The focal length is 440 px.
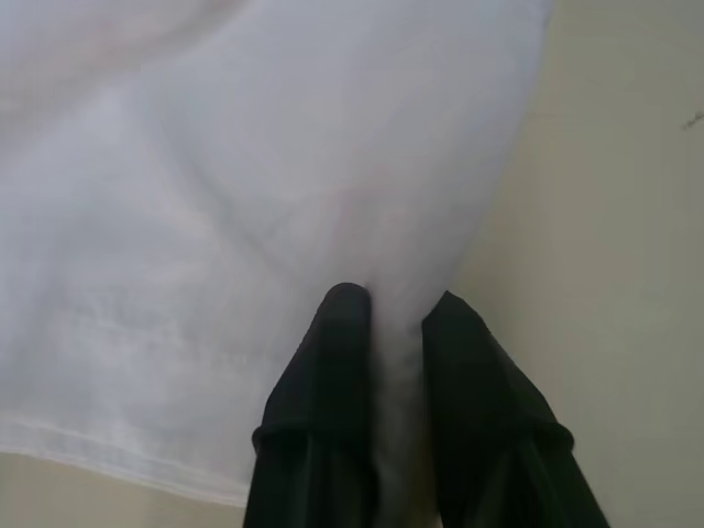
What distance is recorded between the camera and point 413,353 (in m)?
0.073

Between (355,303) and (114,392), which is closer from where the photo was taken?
(355,303)

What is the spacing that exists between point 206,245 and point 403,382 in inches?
2.52

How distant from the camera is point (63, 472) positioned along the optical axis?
0.324 feet

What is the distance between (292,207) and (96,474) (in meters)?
0.078

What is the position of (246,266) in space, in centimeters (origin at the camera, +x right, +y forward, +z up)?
(-2.6, 10.7, 0.0)

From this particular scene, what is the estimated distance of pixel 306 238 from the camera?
0.348 feet

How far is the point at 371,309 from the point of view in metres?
0.073

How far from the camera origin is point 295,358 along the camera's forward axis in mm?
68

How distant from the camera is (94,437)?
10.0 cm

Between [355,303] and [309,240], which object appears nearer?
[355,303]

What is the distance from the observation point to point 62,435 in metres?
0.101

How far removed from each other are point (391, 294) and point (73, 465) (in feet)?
0.279

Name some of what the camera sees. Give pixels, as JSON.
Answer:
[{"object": "thin fabric", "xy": [275, 199]}]

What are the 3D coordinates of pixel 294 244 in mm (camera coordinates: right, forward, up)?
(-14, 106, 5)

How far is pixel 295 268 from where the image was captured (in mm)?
104

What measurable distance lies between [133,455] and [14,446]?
3.1cm
